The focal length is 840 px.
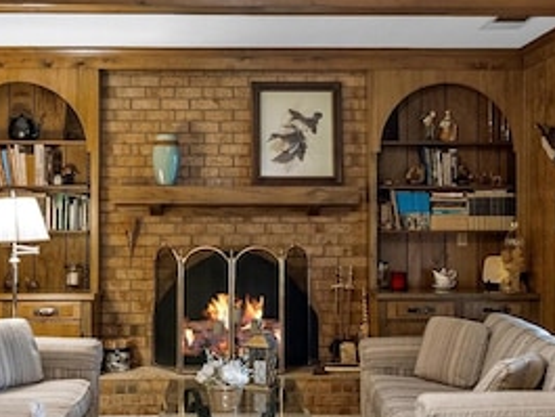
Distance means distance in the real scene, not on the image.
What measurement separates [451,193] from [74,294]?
283 centimetres

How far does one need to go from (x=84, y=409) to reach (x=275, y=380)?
1.01 metres

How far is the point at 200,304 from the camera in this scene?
6165mm

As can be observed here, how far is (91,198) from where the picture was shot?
6014 millimetres

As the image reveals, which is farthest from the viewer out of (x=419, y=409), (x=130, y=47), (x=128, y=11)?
(x=130, y=47)

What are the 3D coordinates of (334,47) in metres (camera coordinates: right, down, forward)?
(0.39, -1.15, 6.06)

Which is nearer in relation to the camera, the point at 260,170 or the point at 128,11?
the point at 128,11

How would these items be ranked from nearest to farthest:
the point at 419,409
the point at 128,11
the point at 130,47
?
the point at 419,409, the point at 128,11, the point at 130,47

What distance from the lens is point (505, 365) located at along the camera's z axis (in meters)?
3.56

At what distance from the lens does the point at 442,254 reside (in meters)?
6.43

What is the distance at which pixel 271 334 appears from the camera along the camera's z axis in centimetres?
600

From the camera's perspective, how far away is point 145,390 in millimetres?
5767

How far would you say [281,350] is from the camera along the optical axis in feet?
19.8

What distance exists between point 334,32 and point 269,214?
1.45 meters

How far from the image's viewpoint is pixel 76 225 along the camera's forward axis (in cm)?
613

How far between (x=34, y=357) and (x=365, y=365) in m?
1.87

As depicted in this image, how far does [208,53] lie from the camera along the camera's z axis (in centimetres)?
603

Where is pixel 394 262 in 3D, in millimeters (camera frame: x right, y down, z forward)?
(872, 412, 6382)

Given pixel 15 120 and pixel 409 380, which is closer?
pixel 409 380

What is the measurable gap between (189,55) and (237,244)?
141 cm

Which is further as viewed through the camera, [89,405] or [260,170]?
[260,170]

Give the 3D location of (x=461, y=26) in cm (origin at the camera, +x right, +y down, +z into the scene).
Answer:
(115, -114, 542)

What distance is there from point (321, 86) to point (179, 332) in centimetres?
207
